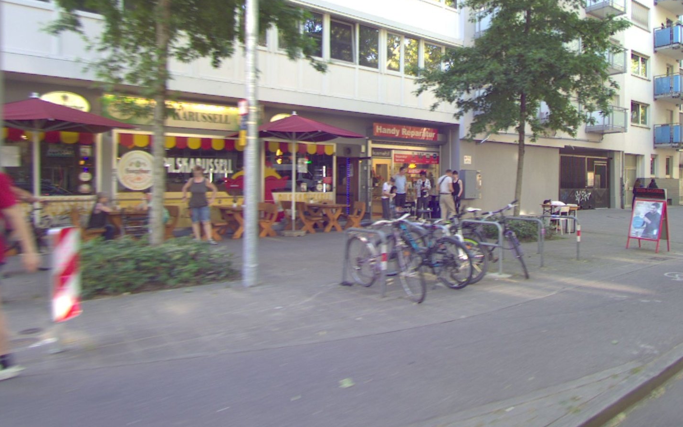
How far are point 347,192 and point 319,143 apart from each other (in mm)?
2273

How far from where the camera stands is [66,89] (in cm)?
1119

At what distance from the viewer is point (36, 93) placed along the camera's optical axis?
1087 cm

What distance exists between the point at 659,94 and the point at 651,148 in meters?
3.20

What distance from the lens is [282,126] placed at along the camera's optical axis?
11.0m

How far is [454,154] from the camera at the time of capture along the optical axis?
17.3 metres

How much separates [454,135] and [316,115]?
5578 mm

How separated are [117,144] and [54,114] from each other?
124 inches

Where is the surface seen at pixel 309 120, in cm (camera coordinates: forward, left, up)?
(1190, 80, 225)

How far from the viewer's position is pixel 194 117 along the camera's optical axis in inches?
501

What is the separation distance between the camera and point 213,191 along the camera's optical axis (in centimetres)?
1106

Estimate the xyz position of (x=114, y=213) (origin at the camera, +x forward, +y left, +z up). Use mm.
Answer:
(10572, 4816, 15)

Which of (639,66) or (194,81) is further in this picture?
(639,66)

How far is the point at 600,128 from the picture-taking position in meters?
21.9

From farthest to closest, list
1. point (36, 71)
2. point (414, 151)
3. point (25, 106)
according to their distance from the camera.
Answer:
point (414, 151) > point (36, 71) > point (25, 106)

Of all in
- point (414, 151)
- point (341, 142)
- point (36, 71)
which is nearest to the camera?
point (36, 71)

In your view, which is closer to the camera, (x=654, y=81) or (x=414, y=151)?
(x=414, y=151)

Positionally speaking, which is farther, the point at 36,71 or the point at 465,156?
the point at 465,156

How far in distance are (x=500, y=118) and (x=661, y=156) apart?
2219cm

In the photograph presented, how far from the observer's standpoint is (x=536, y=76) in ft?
33.7

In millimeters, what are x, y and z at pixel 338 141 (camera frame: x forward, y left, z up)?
(15230, 78, 2239)

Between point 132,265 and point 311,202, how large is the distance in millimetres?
7585

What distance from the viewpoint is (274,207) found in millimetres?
12581
